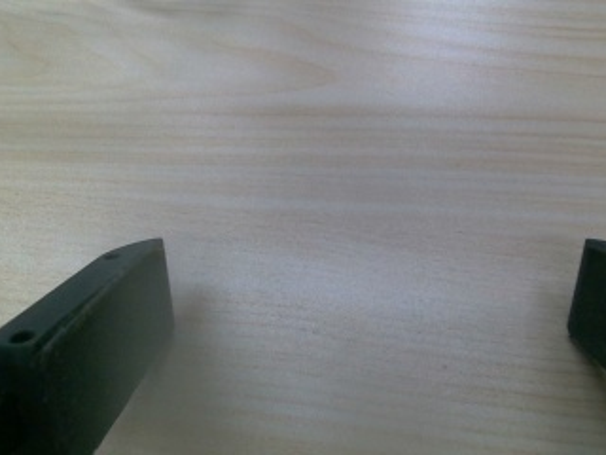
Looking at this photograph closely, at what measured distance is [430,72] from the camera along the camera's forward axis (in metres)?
0.137

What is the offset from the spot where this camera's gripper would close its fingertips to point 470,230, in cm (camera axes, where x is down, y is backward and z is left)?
(-0.6, -0.2, -3.1)

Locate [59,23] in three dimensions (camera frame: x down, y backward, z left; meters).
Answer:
(-0.075, -0.158, 0.089)

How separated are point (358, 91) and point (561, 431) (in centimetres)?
11.2

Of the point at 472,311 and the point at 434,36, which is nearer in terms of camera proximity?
the point at 472,311

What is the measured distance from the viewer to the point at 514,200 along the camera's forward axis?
0.116 m

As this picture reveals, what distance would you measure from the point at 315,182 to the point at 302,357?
50mm

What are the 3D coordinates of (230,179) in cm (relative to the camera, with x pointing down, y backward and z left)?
(-1.4, -12.5, 2.1)

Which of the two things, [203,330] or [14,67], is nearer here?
[203,330]

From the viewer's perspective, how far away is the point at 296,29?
0.151 m

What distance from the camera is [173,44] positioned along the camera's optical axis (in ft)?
0.494

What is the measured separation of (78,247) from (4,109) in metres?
0.061

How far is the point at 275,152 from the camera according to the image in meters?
0.128

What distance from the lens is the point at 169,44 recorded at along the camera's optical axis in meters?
0.151

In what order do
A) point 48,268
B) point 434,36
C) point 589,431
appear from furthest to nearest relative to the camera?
1. point 434,36
2. point 48,268
3. point 589,431

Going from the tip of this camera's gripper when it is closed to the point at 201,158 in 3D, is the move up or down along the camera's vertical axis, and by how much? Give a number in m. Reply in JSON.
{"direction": "up", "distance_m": 0.028}

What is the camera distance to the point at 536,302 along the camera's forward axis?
10.4cm

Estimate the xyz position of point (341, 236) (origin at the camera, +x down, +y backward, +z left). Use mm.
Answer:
(2, -115, -11)

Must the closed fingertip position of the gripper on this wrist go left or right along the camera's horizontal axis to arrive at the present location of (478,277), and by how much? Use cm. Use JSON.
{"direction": "right", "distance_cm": 3.0}

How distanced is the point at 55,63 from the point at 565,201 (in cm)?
17.4

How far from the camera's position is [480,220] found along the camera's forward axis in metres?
0.115

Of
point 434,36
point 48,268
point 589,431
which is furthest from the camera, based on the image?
point 434,36

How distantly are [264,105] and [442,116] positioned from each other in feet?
0.191

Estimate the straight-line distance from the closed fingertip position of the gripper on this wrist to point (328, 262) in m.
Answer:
0.010

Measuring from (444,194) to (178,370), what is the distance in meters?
0.085

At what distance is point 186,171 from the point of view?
0.128 meters

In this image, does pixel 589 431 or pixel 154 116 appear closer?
pixel 589 431
